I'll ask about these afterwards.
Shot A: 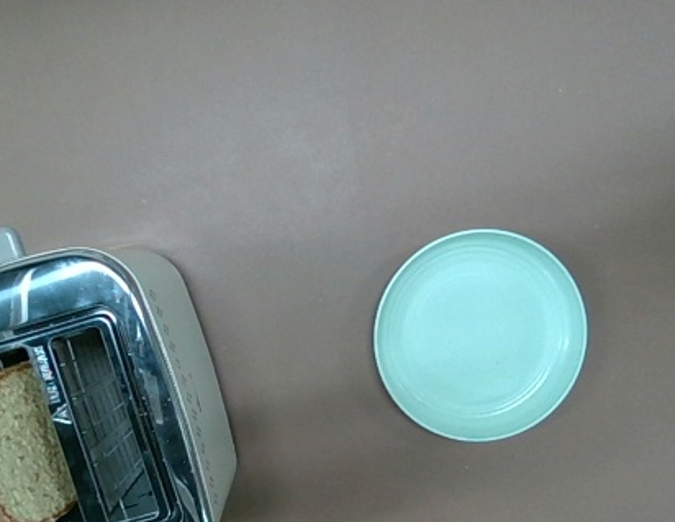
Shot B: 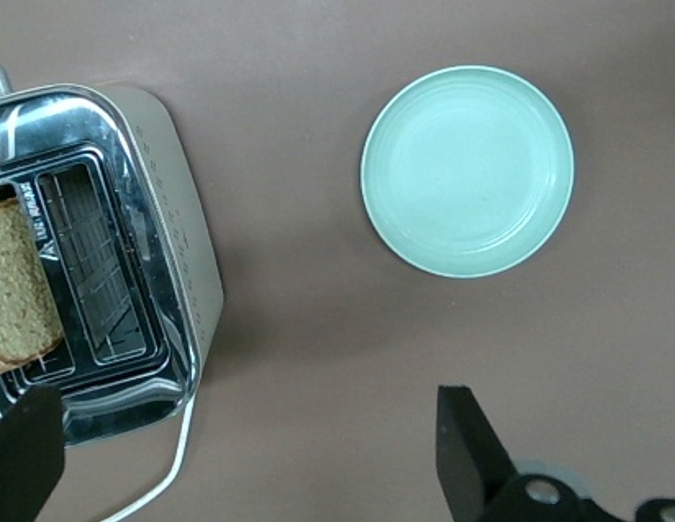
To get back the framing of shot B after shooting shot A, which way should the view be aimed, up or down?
down
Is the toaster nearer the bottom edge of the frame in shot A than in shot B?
yes
